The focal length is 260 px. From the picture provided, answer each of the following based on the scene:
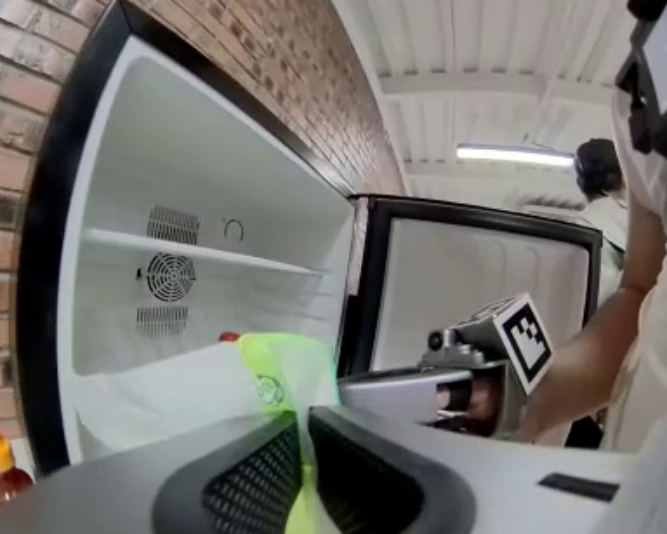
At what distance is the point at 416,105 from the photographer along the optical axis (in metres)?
2.19

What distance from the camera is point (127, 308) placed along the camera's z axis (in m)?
0.29

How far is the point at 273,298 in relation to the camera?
0.47 metres

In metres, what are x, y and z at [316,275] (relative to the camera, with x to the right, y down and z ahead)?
(-0.027, 0.015, 0.442)

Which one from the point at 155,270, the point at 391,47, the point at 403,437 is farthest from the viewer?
the point at 391,47

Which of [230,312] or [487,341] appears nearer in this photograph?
[487,341]

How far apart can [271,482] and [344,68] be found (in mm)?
1609

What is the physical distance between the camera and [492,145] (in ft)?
8.32

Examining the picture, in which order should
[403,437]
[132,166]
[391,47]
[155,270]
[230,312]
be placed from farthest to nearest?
[391,47]
[230,312]
[155,270]
[132,166]
[403,437]

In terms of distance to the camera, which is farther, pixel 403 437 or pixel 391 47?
pixel 391 47

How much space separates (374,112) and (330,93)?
0.84 meters

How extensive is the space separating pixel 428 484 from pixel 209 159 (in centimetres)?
29.7

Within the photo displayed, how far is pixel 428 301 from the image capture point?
40.4 centimetres

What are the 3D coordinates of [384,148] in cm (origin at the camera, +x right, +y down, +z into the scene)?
(46.1, -103.2, 221.2)

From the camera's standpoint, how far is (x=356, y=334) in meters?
0.41

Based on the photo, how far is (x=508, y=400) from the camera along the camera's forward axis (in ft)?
0.58

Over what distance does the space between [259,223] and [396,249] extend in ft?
0.87

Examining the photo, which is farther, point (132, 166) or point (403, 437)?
point (132, 166)

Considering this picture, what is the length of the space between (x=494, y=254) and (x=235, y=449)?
43.2 centimetres

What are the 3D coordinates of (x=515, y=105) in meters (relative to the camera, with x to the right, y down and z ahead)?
(1.612, -1.399, 1.895)

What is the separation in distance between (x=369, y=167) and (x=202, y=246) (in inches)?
64.65

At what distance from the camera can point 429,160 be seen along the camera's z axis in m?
3.31

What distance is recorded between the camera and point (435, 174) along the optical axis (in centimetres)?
333.2
